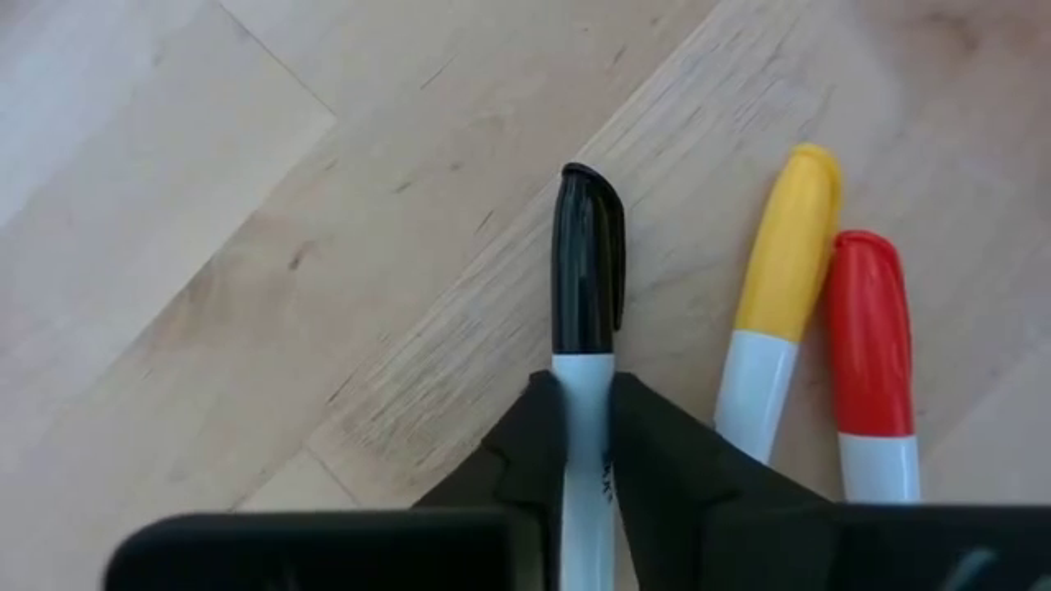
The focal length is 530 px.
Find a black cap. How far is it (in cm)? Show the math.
Position in the image: (588, 210)
Edges: (588, 168), (588, 352)
Span in pixels = 352 − 168 = 184 px
Physical span ≈ 3.4 cm
Depth = focal length × physical span ÷ span in pixels = 530 × 3.4 ÷ 184 = 9.8 cm
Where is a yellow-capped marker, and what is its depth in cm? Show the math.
Position in the image: (800, 219)
Edges: (742, 289), (809, 309)
Span in pixels = √((809 − 742)² + (309 − 289)²) = 70 px
Physical span ≈ 1.2 cm
Depth = focal length × physical span ÷ span in pixels = 530 × 1.2 ÷ 70 = 9.1 cm
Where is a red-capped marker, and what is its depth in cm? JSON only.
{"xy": [866, 279], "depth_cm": 9.2}
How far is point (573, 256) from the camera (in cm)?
9.8
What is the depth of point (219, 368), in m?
0.112
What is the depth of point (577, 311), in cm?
9.7
